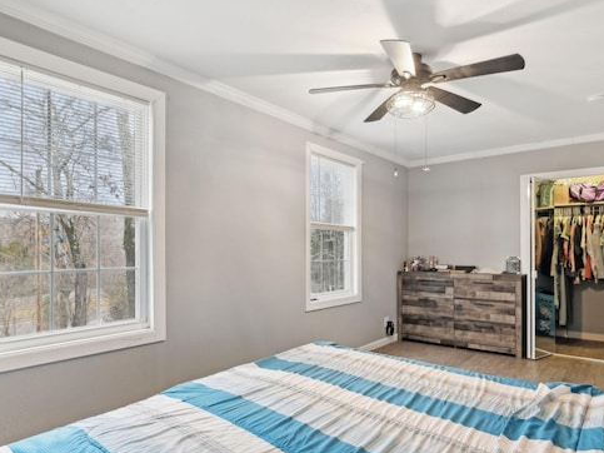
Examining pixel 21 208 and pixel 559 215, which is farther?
pixel 559 215

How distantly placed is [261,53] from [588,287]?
549 cm

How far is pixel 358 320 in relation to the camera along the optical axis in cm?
454

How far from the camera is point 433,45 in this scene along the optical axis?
2472mm

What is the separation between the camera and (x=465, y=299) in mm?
4731

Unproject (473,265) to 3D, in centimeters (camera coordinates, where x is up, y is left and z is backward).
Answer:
(-52, -223, -508)

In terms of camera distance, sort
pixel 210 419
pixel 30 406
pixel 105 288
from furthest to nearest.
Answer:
pixel 105 288
pixel 30 406
pixel 210 419

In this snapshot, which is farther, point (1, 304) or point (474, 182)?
point (474, 182)

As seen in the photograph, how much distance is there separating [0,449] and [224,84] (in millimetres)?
2586

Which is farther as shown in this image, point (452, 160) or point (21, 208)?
point (452, 160)

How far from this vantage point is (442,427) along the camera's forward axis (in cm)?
142

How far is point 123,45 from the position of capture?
253 centimetres

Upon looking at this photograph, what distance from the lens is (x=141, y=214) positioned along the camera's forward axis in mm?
2614

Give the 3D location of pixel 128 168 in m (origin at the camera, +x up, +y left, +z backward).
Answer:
(0.38, 1.13, -2.61)

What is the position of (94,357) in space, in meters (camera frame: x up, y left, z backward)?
(-0.78, 1.23, -2.34)

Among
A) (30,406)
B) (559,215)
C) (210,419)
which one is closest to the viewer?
(210,419)

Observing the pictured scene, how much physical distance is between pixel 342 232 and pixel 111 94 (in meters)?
2.74

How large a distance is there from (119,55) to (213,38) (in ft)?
2.02

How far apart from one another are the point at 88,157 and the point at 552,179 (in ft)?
15.6

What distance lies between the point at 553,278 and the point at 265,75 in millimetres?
4720

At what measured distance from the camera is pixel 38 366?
212cm

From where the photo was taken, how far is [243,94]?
3270 millimetres

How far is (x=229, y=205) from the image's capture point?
10.4 feet
